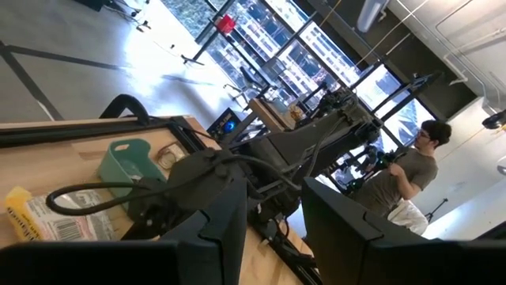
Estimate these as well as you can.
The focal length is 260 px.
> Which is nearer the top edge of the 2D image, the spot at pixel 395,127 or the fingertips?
The spot at pixel 395,127 is nearer the top of the 2D image than the fingertips.
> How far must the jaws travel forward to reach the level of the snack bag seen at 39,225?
Something like 14.2cm.
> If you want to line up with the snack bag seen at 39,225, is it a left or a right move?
That's left.
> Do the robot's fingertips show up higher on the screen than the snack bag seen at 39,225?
Yes.
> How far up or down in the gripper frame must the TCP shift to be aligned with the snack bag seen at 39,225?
Move 12.9cm down.
